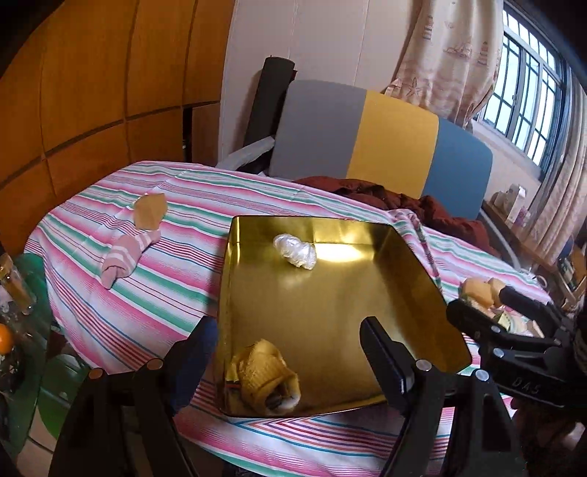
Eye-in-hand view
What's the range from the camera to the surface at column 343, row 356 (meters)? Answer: 0.228 meters
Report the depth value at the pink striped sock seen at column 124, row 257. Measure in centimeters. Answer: 25.1 centimeters
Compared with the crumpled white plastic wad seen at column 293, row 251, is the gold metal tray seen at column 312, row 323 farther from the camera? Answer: no
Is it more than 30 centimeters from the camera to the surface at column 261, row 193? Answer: yes
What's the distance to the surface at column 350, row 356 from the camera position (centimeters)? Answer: 22.9 centimeters
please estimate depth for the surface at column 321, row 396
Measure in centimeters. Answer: 19.1 centimeters
